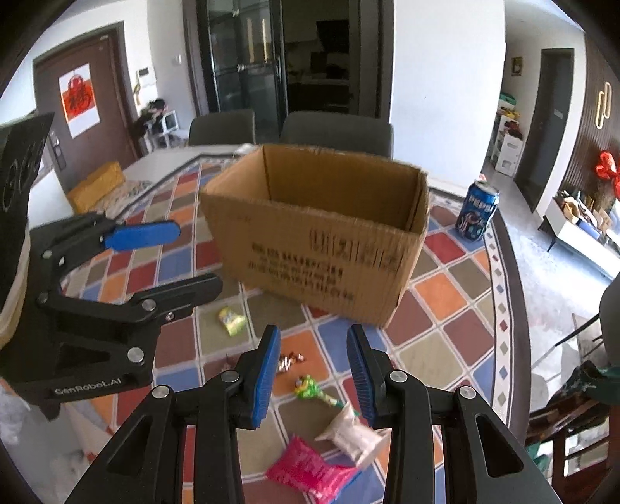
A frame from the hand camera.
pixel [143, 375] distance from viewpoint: 7 cm
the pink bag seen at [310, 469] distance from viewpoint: 16 cm
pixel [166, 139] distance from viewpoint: 161 cm
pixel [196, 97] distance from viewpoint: 142 cm
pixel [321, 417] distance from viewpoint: 21 cm
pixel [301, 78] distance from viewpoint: 272 cm
